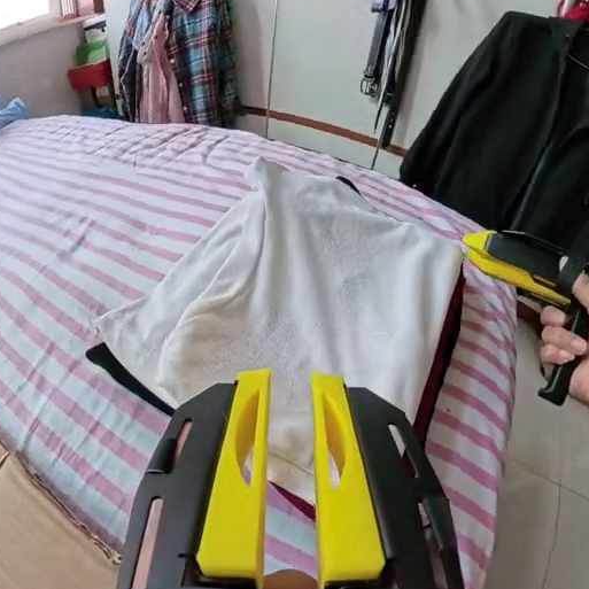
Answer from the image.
the spot at (142, 431) distance from viewpoint (mm):
348
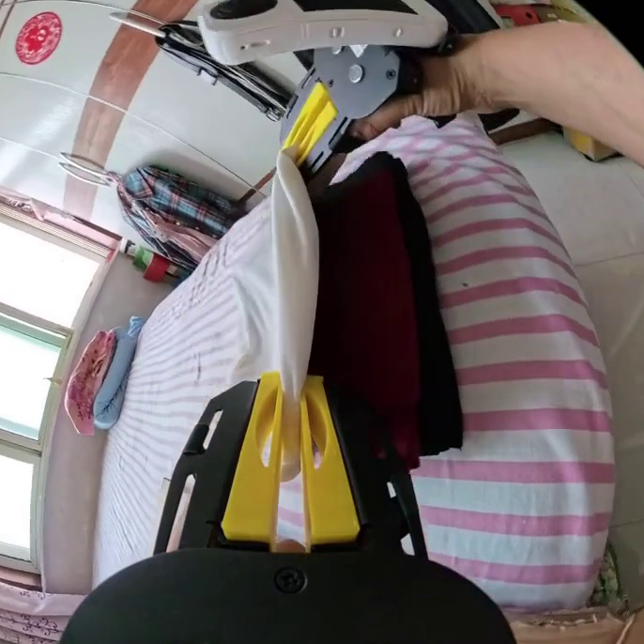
the spot at (205, 388) distance from viewpoint (mm):
783
